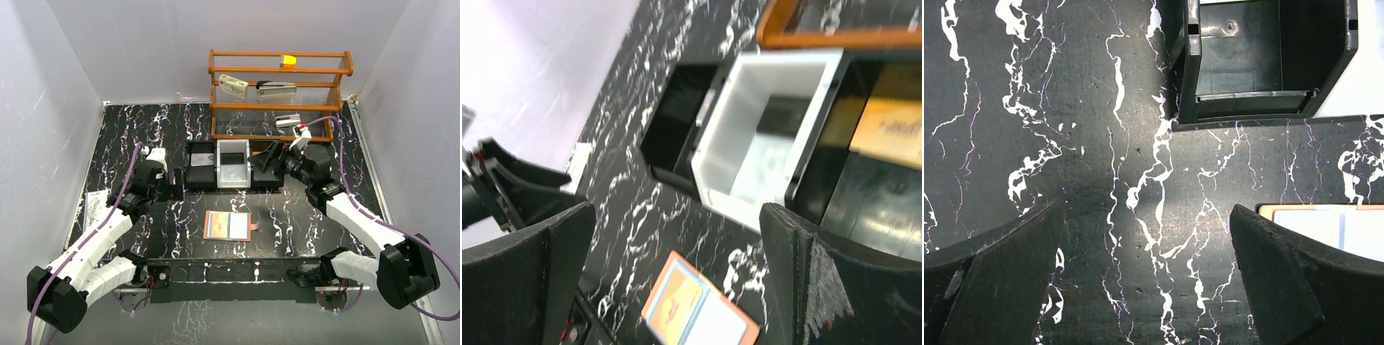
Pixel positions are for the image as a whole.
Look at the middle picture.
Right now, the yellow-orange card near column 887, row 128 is 23 cm from the gripper tips.
